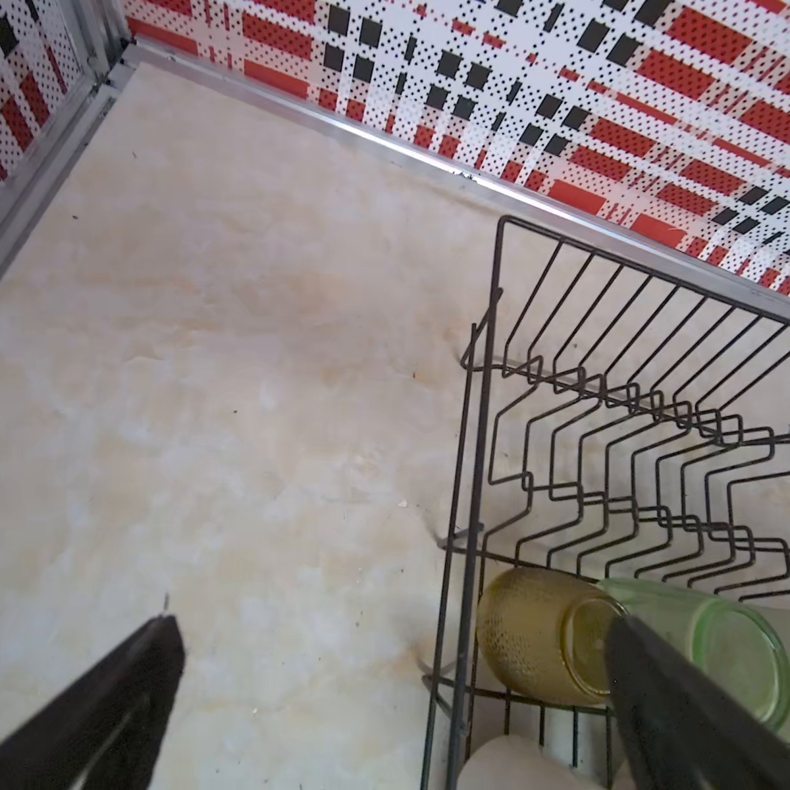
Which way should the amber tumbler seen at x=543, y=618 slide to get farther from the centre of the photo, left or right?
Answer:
right
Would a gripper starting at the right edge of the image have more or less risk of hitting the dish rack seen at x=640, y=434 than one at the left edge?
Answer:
more
